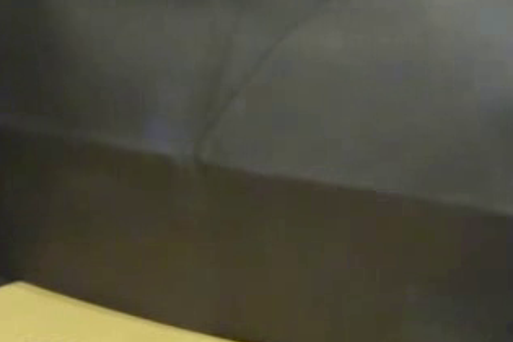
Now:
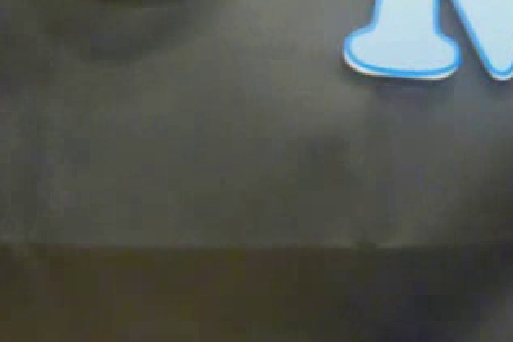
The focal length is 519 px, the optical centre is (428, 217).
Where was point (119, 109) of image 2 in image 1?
[313, 44]
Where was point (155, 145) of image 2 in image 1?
[346, 86]
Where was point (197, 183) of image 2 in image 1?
[384, 130]
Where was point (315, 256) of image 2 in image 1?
[485, 221]
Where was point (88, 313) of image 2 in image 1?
[235, 243]
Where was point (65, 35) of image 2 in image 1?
out of view
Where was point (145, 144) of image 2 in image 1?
[335, 82]
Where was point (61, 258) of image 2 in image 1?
[218, 182]
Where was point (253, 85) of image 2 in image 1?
[453, 44]
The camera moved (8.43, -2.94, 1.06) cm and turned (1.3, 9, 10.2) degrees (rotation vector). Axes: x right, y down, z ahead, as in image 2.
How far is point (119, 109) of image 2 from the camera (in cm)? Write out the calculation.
Match in image 1: (313, 44)
Lens distortion: too large to triangulate
Depth by eye ≈ 41.7 cm
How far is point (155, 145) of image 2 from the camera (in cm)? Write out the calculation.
Match in image 1: (346, 86)
Lens distortion: too large to triangulate
Depth by eye ≈ 43.0 cm
